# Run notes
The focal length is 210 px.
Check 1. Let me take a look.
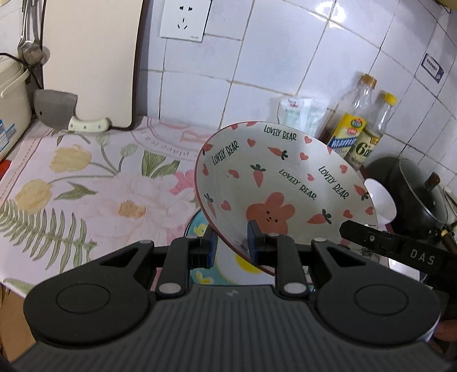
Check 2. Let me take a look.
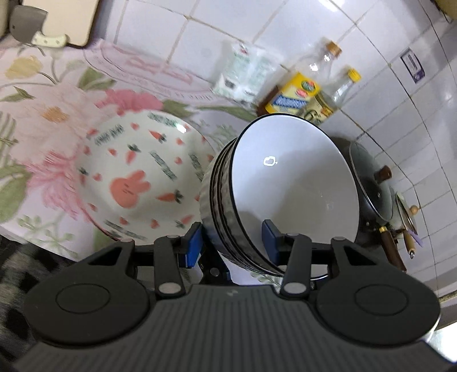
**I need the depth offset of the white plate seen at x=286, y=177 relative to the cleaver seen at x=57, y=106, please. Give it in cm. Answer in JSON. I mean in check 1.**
{"estimate_cm": -12.5}

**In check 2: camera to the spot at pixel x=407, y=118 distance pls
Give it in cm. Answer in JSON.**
{"estimate_cm": 50.4}

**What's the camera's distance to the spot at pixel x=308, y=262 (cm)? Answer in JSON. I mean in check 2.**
{"estimate_cm": 7.5}

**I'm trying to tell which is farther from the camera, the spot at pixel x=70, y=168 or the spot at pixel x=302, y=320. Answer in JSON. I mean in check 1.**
{"estimate": "spot at pixel x=70, y=168"}

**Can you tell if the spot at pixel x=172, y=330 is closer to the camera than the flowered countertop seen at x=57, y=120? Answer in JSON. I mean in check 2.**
{"estimate": true}

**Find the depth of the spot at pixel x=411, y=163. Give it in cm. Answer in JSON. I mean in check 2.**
{"estimate_cm": 68.0}

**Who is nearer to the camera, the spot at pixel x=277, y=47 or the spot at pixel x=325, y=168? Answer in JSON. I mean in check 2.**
{"estimate": "spot at pixel x=325, y=168"}

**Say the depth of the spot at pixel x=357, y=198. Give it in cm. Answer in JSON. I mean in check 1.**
{"estimate_cm": 20.9}

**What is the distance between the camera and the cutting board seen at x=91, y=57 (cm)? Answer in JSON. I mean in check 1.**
{"estimate_cm": 31.7}

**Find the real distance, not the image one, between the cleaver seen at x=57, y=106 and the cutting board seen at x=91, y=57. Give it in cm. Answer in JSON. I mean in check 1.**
{"estimate_cm": 15.3}

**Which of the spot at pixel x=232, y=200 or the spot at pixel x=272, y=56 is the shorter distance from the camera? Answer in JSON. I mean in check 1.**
{"estimate": "spot at pixel x=232, y=200"}

